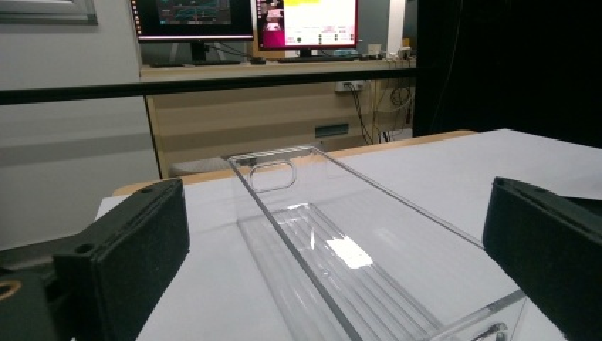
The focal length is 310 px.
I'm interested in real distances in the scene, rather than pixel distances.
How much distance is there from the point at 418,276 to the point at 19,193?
1.548 m

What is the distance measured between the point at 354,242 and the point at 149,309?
9.87 inches

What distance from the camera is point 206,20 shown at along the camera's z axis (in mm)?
1641

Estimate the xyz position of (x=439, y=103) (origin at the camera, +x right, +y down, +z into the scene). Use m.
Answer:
(0.672, -0.327, 1.499)

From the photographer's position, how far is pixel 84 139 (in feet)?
4.041

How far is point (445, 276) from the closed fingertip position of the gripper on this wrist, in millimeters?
137

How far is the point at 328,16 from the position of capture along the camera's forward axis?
5.916 ft

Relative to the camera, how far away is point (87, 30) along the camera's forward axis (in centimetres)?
112.4

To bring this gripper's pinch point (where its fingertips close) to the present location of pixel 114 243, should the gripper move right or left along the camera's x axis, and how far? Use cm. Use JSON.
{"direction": "left", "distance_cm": 4.7}

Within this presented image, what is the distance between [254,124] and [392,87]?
2.711 feet

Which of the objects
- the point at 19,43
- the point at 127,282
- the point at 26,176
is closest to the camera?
the point at 127,282

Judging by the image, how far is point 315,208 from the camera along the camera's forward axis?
0.366 m

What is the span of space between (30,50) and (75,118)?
0.260 m

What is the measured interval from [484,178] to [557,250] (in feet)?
1.410

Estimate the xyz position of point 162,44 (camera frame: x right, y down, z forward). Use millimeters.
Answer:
(-872, -783, 1915)

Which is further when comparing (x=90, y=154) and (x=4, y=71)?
(x=90, y=154)

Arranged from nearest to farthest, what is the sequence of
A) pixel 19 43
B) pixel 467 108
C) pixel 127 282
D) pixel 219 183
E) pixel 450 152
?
pixel 127 282, pixel 219 183, pixel 450 152, pixel 19 43, pixel 467 108

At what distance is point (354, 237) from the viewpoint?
30.5 centimetres

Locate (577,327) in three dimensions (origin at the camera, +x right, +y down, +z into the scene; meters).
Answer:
(0.059, 0.034, 0.066)

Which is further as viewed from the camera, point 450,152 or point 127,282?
point 450,152

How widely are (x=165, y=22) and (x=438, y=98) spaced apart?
1430 mm

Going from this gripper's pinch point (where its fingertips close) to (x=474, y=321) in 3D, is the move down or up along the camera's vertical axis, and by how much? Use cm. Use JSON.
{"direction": "down", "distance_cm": 5.6}

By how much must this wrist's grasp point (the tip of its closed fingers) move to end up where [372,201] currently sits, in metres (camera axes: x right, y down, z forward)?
(0.049, 0.018, 0.143)

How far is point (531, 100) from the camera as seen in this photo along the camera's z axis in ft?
4.116

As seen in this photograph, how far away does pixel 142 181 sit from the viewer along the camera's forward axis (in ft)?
4.517

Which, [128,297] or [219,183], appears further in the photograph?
[219,183]

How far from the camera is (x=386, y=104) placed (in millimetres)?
1790
